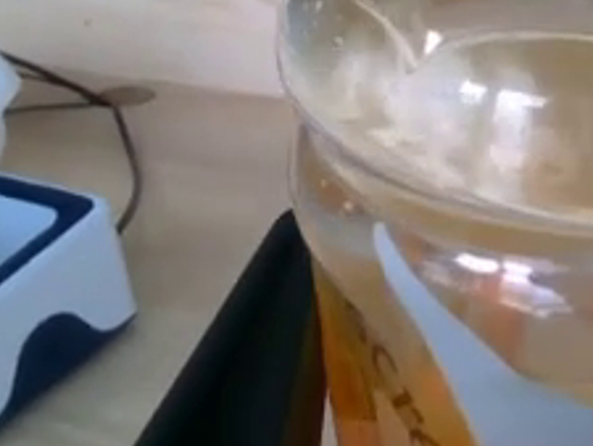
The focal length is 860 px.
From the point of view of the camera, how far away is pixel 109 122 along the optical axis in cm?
69.3

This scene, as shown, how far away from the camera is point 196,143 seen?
65.4 centimetres

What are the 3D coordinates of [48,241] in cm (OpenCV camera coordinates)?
(-10.2, 0.8, 39.2)

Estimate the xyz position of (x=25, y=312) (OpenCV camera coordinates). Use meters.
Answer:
(-0.108, 0.037, 0.379)

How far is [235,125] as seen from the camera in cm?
67.8

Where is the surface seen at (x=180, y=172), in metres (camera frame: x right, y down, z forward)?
(-0.075, -0.034, 0.616)

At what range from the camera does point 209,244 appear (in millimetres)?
531

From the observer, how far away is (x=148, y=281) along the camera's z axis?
1.635ft

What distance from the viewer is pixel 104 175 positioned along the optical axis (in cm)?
61.9

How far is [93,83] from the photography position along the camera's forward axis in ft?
2.51

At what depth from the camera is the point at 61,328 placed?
0.40 metres

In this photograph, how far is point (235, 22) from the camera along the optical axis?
0.71 meters
